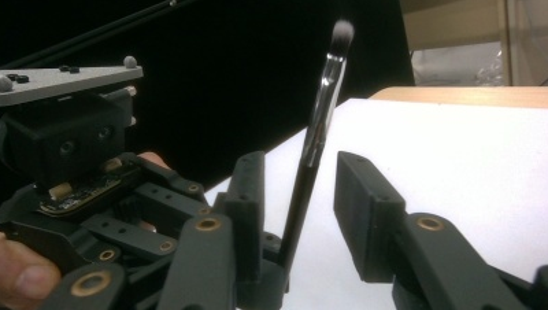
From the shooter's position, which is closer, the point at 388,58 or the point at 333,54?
the point at 333,54

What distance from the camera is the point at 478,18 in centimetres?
139.4

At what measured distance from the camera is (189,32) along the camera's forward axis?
43.50 inches

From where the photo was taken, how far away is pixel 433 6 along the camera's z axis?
152.0 centimetres

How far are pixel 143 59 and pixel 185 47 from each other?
0.520ft

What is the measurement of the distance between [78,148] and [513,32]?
173.9cm

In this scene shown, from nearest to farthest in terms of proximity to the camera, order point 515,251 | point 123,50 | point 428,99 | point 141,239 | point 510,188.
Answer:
point 141,239 → point 515,251 → point 510,188 → point 428,99 → point 123,50

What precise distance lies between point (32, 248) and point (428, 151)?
373 millimetres

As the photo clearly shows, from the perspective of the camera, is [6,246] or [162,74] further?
[162,74]

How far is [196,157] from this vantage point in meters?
1.190

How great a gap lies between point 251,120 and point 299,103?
24.6cm

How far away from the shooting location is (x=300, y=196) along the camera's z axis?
3.57 inches

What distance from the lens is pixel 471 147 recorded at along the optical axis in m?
0.331

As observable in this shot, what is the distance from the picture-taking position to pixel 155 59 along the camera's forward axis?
3.495 ft

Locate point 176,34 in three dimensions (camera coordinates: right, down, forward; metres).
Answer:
(-0.358, -0.438, 1.085)

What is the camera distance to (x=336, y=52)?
70 millimetres

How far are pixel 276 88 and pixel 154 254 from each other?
48.16 inches

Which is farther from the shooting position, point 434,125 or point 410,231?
point 434,125

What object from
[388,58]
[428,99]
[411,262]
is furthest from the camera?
[388,58]

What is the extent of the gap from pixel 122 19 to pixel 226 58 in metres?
0.377

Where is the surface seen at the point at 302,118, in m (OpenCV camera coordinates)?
(0.130, -0.168, 1.379)

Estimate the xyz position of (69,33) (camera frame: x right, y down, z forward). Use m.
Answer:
(-0.659, -0.390, 0.951)

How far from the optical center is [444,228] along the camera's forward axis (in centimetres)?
6.6
